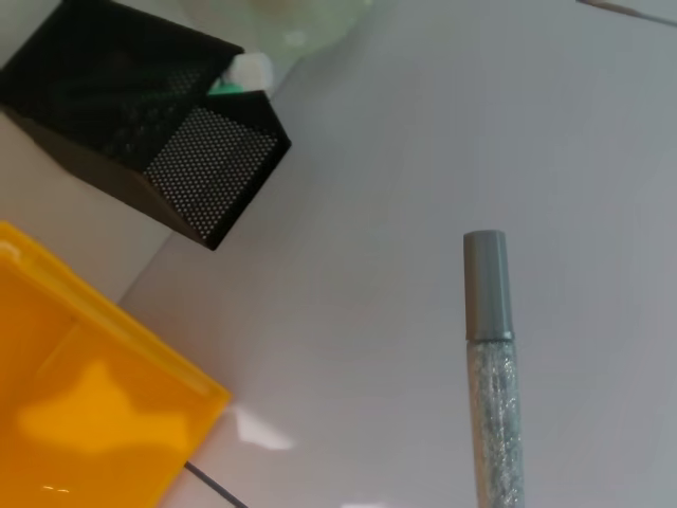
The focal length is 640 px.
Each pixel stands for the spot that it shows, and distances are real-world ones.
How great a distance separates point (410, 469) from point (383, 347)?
0.070 metres

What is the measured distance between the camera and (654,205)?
376 millimetres

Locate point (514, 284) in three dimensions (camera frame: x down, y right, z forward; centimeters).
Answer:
(1.7, 9.9, 37.5)

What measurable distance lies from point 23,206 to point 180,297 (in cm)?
11.7

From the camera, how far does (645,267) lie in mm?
361

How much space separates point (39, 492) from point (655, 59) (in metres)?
0.457

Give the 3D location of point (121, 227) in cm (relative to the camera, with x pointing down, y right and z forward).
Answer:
(-1.8, -14.4, 41.2)

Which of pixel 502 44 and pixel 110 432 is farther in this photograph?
pixel 502 44

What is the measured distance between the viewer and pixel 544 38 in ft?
1.472

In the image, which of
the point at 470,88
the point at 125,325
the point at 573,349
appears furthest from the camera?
the point at 470,88

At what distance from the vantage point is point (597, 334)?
35.1 cm

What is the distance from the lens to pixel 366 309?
39.1 cm

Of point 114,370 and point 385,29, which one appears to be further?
point 385,29

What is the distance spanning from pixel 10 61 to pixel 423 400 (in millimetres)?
272

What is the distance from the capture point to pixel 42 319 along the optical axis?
38.5 cm

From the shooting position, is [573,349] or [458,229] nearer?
[573,349]

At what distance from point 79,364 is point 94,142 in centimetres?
17.6

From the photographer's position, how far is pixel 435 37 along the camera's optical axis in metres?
0.473

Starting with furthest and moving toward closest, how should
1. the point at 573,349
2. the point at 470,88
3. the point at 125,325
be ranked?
1. the point at 470,88
2. the point at 573,349
3. the point at 125,325

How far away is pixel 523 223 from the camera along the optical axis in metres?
0.390

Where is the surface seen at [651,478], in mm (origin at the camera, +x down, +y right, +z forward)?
(109, 149, 316)

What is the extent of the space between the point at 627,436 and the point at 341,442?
0.489ft

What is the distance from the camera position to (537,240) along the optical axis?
15.08 inches
